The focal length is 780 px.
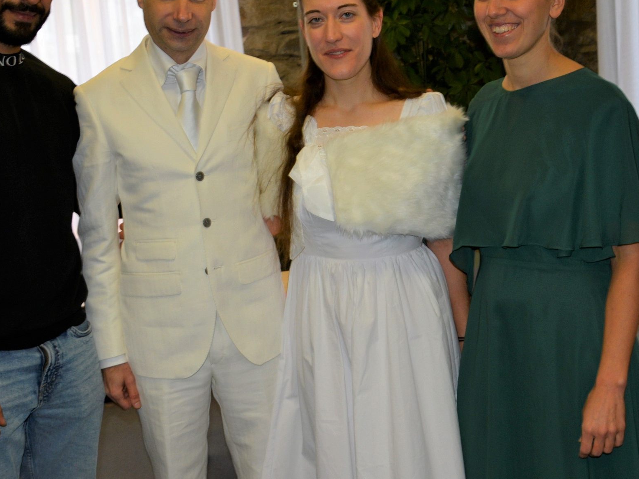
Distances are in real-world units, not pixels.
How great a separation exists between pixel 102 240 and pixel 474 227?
2.73 ft

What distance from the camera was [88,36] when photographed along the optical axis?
3830 mm

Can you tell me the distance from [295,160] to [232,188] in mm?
164

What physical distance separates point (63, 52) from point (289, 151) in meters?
2.47

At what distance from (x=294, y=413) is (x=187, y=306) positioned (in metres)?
0.36

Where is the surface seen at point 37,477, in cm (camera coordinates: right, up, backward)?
(-63, -53, -175)

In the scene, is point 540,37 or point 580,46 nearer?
point 540,37

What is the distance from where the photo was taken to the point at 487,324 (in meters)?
1.69

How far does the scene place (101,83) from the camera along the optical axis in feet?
5.88

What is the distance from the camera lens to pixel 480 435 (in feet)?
5.69

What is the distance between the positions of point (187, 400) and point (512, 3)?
3.74ft

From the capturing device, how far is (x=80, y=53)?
3820 mm

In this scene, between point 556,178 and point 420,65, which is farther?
point 420,65

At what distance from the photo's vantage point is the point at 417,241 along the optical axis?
184 centimetres

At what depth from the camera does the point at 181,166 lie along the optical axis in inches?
69.6

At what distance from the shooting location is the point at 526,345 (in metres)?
1.66

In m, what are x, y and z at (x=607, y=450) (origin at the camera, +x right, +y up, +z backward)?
(0.56, -0.41, -1.59)

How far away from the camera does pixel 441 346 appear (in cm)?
175

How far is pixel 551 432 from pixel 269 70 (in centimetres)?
106

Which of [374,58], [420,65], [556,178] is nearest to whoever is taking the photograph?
[556,178]

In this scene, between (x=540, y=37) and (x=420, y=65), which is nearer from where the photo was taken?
(x=540, y=37)

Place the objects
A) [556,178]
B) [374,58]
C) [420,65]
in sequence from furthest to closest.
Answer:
1. [420,65]
2. [374,58]
3. [556,178]

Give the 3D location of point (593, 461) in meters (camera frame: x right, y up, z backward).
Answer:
(0.56, -0.45, -1.67)
